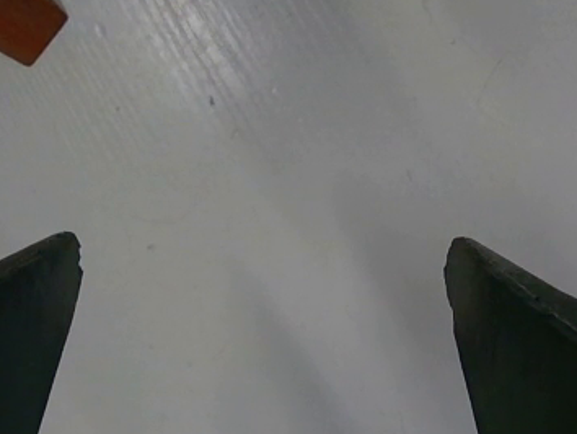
1. Depth of point x=426, y=165 from the viewer? Give it in millimeters. Digits only.
237
2. What's the camera's distance to point x=212, y=433? Give it in millimeters. Digits only.
282
3. Report the depth value at point x=39, y=5. Give it in millimeters. Digits only.
252
4. What is the depth value of point x=501, y=93? Give it in millimeters. Digits only.
226
